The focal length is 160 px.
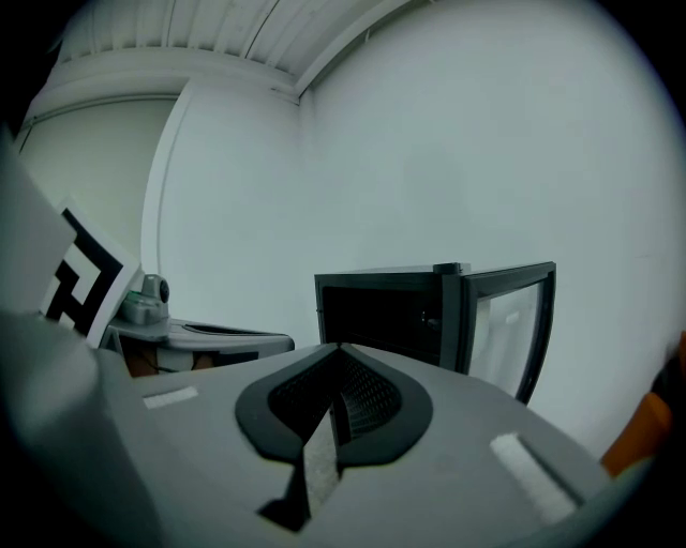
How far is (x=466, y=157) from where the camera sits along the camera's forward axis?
0.432 meters

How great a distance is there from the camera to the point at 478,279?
176mm

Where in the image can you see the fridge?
(386, 310)

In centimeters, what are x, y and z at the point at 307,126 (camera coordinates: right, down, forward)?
(-30.1, -119.7, 106.7)

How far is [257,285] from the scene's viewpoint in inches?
35.74

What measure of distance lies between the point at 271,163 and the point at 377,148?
0.744 meters

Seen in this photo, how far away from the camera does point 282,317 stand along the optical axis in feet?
3.283

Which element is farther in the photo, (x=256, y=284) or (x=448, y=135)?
(x=256, y=284)

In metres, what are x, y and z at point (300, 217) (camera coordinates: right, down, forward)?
(-0.307, -0.381, 1.114)

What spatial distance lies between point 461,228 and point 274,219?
101.5 centimetres

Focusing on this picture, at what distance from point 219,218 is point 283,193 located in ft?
1.507

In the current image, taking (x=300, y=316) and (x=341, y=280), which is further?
(x=300, y=316)

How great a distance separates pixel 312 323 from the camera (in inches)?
44.48

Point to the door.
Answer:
(508, 322)

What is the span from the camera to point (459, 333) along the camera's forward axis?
0.576 ft

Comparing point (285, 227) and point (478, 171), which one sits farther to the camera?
point (285, 227)

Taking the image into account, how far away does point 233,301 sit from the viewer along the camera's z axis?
811 millimetres

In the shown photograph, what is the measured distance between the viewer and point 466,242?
1.595 ft

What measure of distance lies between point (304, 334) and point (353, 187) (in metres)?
1.012
